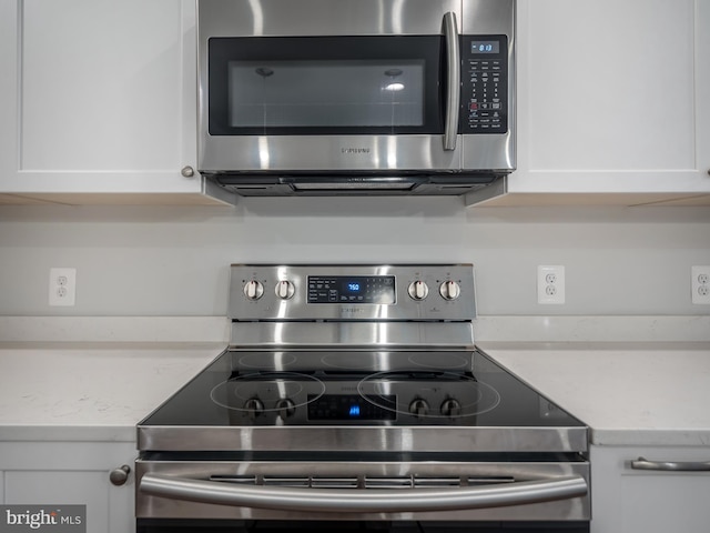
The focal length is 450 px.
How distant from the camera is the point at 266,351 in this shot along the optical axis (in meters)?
1.31

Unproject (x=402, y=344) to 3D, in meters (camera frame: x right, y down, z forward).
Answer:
(0.14, 0.23, 1.32)

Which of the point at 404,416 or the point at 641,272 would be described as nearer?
the point at 404,416

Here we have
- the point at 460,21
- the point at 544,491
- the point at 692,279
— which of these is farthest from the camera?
the point at 692,279

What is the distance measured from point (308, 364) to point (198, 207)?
0.60m

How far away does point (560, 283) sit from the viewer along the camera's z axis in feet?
4.55

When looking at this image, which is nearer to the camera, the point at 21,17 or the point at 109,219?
the point at 21,17

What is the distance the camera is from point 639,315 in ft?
4.51

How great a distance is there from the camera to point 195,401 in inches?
34.8

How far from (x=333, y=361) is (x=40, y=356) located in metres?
0.77

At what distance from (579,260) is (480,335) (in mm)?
385

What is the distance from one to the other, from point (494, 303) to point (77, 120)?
1.22 metres

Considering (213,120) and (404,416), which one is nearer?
(404,416)

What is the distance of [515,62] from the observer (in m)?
1.03

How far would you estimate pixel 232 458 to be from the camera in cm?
76

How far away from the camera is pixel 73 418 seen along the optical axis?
787mm

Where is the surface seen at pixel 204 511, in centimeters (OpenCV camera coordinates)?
(-25, 40, 74)

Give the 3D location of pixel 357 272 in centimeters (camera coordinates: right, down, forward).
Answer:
(1, 2, 134)

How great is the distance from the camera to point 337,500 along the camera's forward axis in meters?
0.69

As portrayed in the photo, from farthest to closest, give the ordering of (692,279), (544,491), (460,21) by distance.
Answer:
1. (692,279)
2. (460,21)
3. (544,491)

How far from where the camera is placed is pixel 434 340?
133 cm

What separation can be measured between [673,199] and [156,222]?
1.48 metres

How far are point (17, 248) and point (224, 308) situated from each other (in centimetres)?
66
